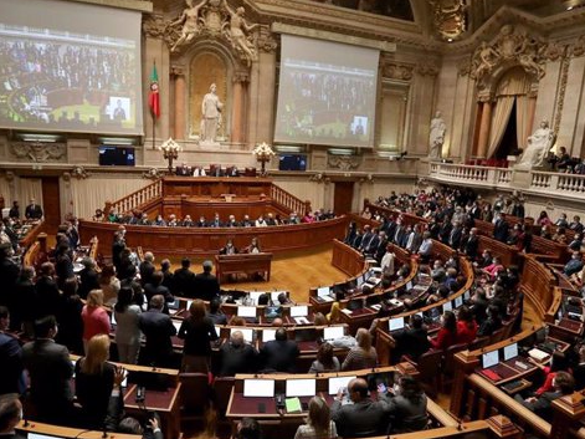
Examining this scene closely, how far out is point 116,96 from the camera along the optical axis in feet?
53.3

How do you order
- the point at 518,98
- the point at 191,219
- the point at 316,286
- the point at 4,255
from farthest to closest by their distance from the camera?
the point at 518,98, the point at 191,219, the point at 316,286, the point at 4,255

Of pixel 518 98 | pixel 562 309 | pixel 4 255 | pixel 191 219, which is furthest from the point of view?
pixel 518 98

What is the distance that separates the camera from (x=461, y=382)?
16.1ft

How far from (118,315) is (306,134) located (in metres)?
15.4

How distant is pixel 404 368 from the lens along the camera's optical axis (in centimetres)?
459

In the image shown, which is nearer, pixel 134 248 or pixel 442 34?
pixel 134 248

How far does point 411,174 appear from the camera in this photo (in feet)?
71.3

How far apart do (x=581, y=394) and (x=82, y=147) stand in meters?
16.4

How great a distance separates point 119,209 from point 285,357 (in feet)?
38.1

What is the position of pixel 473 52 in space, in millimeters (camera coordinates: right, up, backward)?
(8012, 7362, -19824)

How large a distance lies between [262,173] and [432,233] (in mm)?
7149

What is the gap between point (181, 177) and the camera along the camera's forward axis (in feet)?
51.4

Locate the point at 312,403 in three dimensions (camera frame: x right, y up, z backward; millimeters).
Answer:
(155, -1444, -3492)

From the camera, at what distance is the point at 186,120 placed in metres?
18.2

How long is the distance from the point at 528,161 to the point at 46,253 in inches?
603

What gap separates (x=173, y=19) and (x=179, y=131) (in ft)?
13.7

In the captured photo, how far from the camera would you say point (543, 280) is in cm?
921

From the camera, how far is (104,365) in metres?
3.26

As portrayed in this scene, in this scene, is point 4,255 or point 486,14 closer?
point 4,255

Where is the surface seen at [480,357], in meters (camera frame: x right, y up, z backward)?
(2.16, -1.59, -5.16)

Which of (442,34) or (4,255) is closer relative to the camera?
(4,255)

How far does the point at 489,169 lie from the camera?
16.7 m
